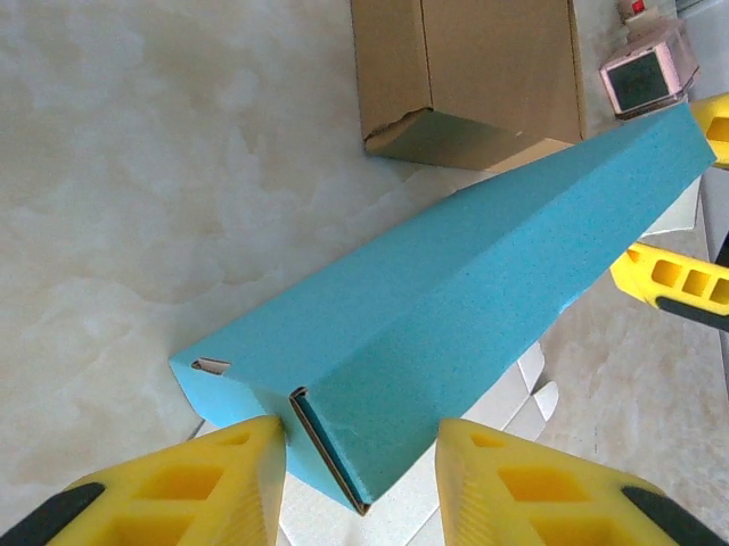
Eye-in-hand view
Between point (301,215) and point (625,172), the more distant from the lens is point (301,215).
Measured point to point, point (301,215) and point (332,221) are 1.8 centimetres apart.
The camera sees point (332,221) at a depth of 23.8 centimetres.
